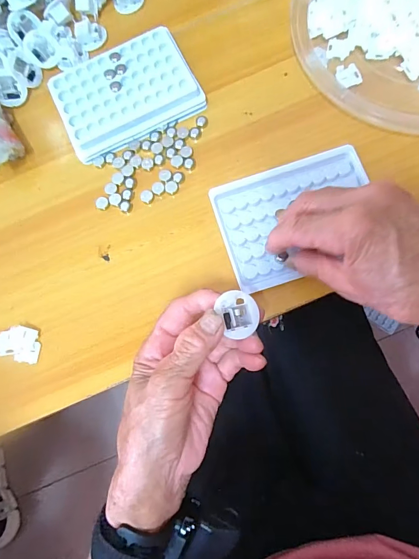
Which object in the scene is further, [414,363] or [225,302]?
[414,363]

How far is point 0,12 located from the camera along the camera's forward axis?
33.8 cm

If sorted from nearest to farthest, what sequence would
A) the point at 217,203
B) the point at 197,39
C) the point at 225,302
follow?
the point at 225,302
the point at 217,203
the point at 197,39

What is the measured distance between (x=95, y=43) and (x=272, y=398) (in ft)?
1.31

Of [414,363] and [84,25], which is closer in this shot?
[84,25]

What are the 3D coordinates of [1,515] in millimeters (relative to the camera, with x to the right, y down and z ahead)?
(-388, 440, 662)

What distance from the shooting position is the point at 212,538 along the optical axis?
23.5 cm

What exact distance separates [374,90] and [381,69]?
0.02m

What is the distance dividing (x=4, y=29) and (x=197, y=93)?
7.85 inches

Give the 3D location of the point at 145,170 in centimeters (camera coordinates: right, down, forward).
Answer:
(-5.8, -9.9, 32.2)

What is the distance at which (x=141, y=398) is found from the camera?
0.23 metres

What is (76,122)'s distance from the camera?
1.043ft

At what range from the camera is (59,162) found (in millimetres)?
335

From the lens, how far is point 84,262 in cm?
31.1

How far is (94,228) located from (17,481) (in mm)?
687

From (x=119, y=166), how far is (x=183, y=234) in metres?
0.09

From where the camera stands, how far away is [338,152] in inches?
11.93

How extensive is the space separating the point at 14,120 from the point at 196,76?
0.18m

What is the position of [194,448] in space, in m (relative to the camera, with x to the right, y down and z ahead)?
(-0.010, 0.113, 0.238)

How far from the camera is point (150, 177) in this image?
0.32m

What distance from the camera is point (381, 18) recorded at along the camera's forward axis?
311 millimetres

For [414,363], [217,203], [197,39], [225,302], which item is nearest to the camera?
[225,302]

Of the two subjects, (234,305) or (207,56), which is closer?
(234,305)
